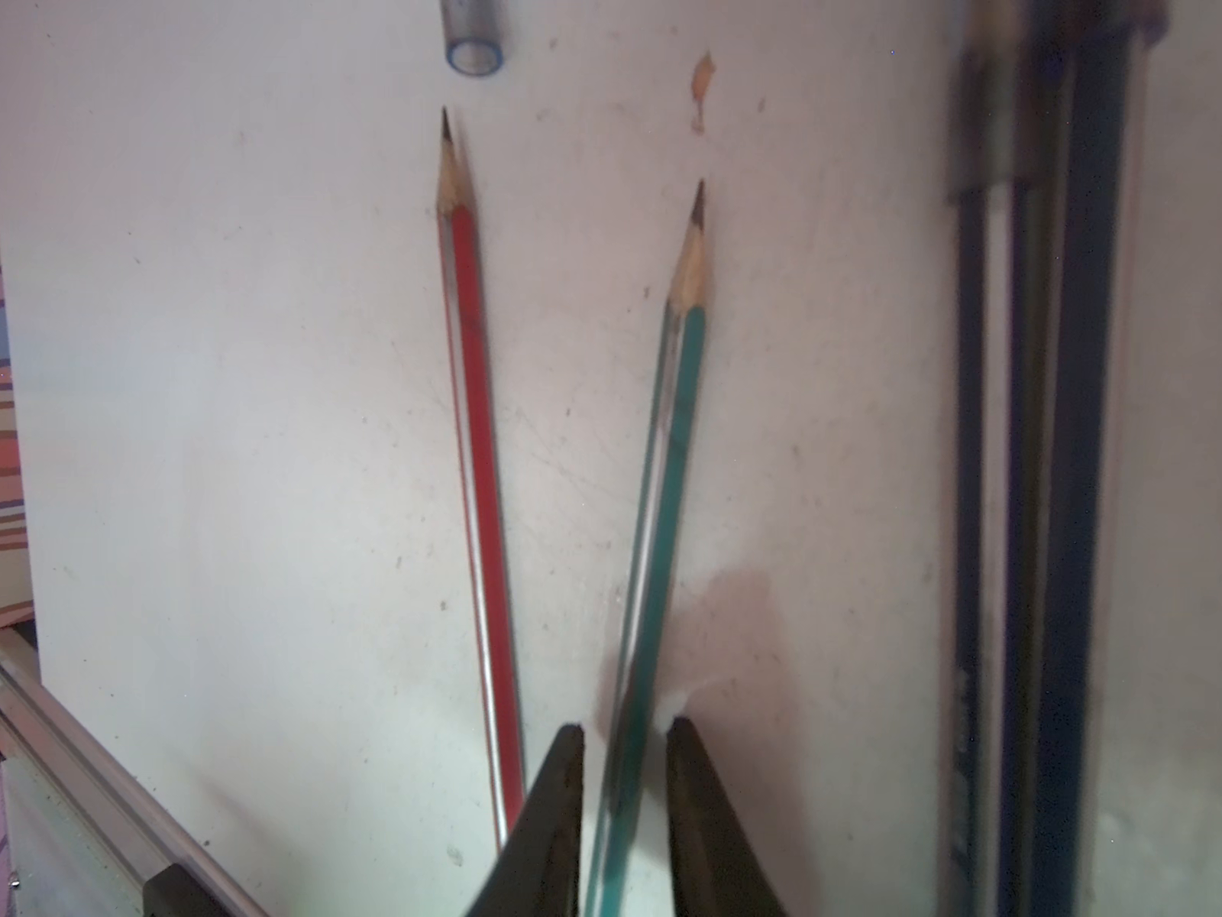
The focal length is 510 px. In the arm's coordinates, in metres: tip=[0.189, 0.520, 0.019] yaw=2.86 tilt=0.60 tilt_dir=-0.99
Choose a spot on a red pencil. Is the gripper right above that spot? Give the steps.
Red pencil: at (453, 205)
Going straight down, the gripper lands at: (640, 741)
Gap right in the picture ≈ -0.042 m
Gap up in the picture ≈ 0.098 m
Picture right, in the arm's axes = (cos(yaw), sin(yaw)) = (cos(2.86), sin(2.86)) = (-0.961, 0.278)
Picture up, in the arm's axes = (-sin(yaw), cos(yaw)) = (-0.278, -0.961)
Move = gap right * picture right + gap up * picture up = -0.042 * (-0.961, 0.278) + 0.098 * (-0.278, -0.961) = (0.013, -0.106) m
New position = tip + move = (0.189, 0.520) + (0.013, -0.106) = (0.202, 0.414) m
Distance to move = sqrt(0.013^2 + (-0.106)^2) = 0.107 m
Lined up (within 0.02 m)? 0.107 >= 0.02, so no
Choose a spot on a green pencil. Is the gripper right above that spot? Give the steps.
Green pencil: at (682, 335)
Going straight down, the gripper lands at: (640, 741)
Gap right in the picture ≈ 0.009 m
Gap up in the picture ≈ 0.070 m
Picture right, in the arm's axes = (cos(yaw), sin(yaw)) = (cos(2.86), sin(2.86)) = (-0.961, 0.278)
Picture up, in the arm's axes = (-sin(yaw), cos(yaw)) = (-0.278, -0.961)
Move = gap right * picture right + gap up * picture up = 0.009 * (-0.961, 0.278) + 0.070 * (-0.278, -0.961) = (-0.028, -0.065) m
New position = tip + move = (0.189, 0.520) + (-0.028, -0.065) = (0.161, 0.455) m
Distance to move = sqrt((-0.028)^2 + (-0.065)^2) = 0.071 m
Lined up (within 0.02 m)? 0.071 >= 0.02, so no
